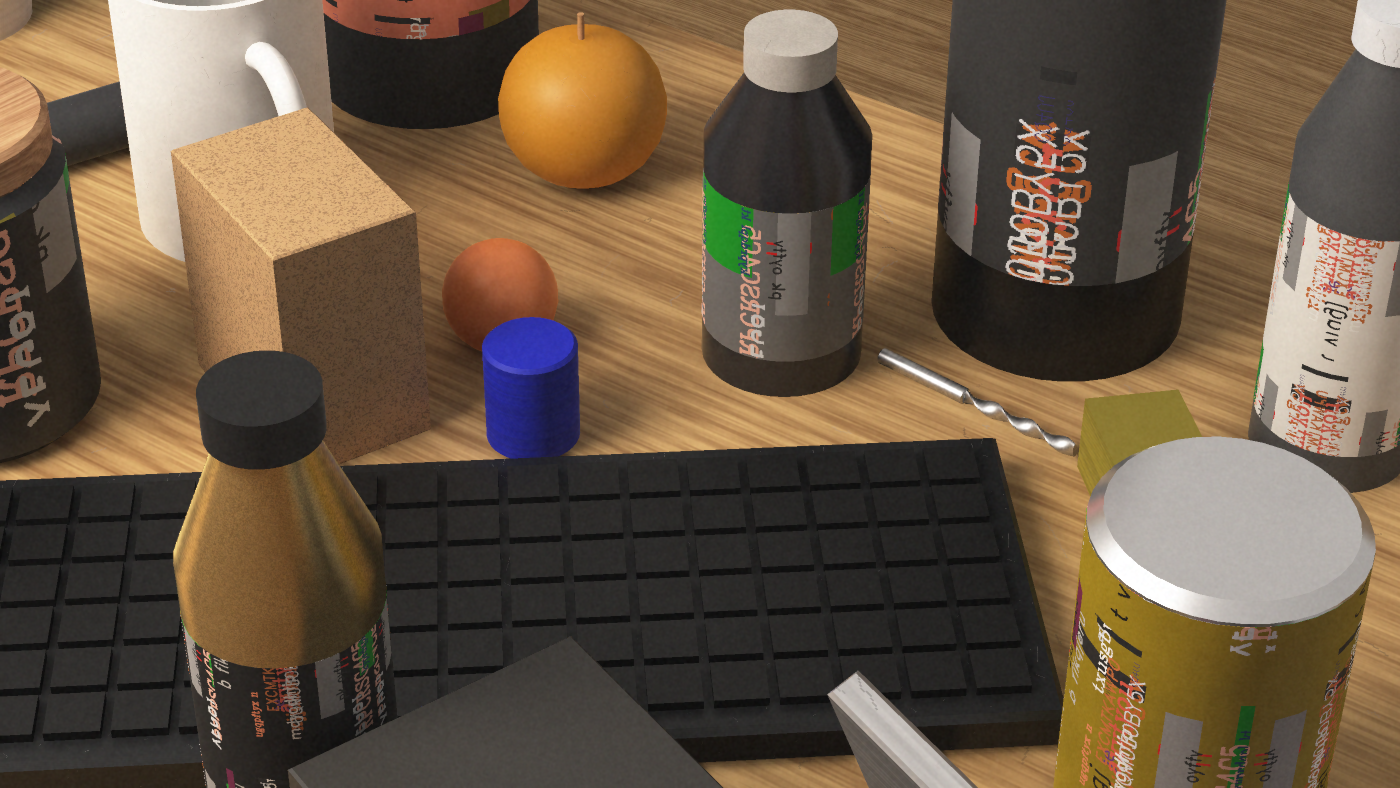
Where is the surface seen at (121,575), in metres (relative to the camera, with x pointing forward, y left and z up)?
(0.819, 0.174, -0.055)

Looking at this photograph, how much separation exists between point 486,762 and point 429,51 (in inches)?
16.95

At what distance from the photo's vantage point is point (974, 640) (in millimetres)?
799

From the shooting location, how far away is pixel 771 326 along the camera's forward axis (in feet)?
2.959

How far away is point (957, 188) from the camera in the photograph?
0.910 m

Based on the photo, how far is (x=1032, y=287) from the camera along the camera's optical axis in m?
0.907

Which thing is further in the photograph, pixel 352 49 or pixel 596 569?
pixel 352 49

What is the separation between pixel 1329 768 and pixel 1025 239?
0.232 m

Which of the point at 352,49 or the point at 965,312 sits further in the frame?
the point at 352,49

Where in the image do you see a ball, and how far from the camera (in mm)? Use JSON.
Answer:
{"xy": [497, 288], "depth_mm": 911}

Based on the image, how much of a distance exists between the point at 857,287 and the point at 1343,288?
6.42 inches

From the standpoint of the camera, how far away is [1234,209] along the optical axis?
2510 mm

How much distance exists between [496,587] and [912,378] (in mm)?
183

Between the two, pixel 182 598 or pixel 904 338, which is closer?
pixel 182 598

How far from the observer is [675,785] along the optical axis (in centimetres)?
66.1

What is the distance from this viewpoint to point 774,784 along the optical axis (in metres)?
0.775

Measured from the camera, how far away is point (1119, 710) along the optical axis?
708mm

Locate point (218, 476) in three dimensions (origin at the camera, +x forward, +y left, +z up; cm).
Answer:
(65.3, 11.6, -2.0)
